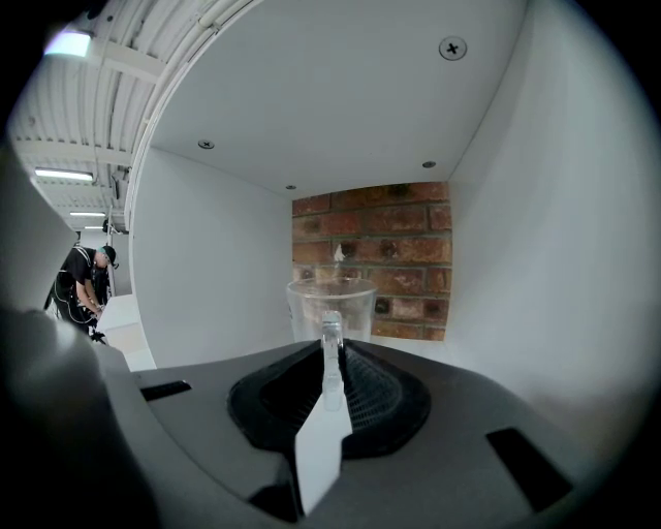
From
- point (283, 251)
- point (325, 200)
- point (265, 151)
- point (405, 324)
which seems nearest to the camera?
point (265, 151)

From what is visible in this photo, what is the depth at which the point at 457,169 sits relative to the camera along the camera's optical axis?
0.14 metres

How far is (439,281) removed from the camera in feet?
0.85

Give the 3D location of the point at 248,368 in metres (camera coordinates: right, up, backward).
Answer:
(-0.039, -0.050, -0.060)

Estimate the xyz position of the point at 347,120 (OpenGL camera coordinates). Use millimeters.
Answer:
(13, 111, -96)

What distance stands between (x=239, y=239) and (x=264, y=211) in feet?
0.21

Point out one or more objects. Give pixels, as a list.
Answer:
- clear cup [331, 301]

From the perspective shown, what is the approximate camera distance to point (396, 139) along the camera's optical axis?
0.11 m

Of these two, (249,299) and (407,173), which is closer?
(407,173)

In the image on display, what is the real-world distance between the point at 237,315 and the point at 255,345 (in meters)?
0.06

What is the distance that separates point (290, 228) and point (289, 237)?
16 mm

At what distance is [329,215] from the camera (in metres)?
0.34

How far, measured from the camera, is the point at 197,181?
122 millimetres

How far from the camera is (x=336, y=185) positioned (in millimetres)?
219

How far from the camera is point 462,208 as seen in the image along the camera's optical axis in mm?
141

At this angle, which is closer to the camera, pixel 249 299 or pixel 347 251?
pixel 249 299

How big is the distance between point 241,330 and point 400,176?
0.29 metres

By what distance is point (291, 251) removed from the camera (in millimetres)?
286
